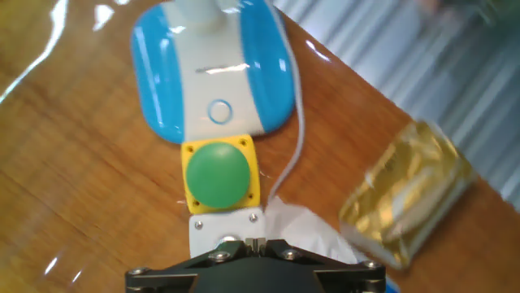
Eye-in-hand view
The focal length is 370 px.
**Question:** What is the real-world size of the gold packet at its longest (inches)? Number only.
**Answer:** 5.9

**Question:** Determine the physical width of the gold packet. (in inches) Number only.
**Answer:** 3.7

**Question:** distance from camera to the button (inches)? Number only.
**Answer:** 13.4

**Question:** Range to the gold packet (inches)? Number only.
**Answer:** 14.9

